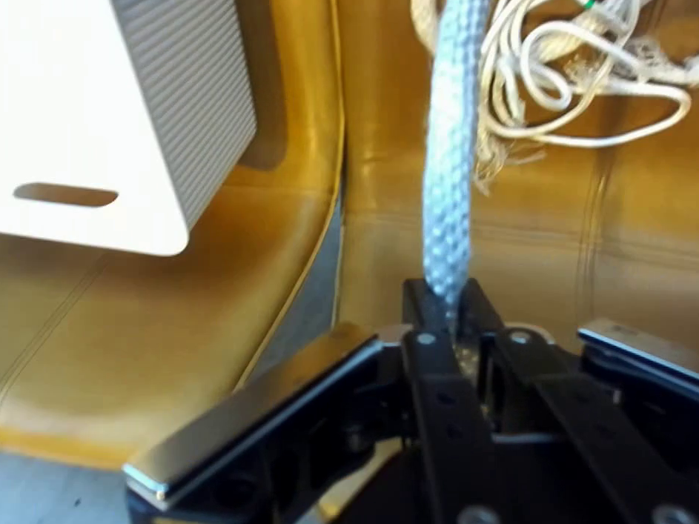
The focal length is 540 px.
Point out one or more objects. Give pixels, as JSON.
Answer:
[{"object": "braided rope", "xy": [450, 164]}]

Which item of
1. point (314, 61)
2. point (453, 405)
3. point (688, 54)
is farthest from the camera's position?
point (314, 61)

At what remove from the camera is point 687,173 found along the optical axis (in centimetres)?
41.0

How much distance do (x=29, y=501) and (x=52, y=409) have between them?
0.197 m

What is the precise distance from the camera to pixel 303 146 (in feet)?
1.530

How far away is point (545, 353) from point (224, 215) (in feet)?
1.358

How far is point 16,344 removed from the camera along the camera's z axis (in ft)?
1.457

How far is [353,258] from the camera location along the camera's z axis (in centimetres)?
47.2

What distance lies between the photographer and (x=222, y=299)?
0.436 m

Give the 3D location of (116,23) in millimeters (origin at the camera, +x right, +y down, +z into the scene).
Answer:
(-120, -123, 280)

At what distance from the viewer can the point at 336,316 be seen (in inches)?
17.36

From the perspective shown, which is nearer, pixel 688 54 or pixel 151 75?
pixel 151 75

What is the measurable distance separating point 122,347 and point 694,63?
18.12 inches

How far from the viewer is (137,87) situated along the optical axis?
30.4cm

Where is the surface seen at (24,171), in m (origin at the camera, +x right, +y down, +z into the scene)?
(-0.285, -0.079, 0.476)

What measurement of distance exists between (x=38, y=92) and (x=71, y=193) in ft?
0.435

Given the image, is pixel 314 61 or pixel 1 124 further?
pixel 1 124

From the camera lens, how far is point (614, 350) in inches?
4.84
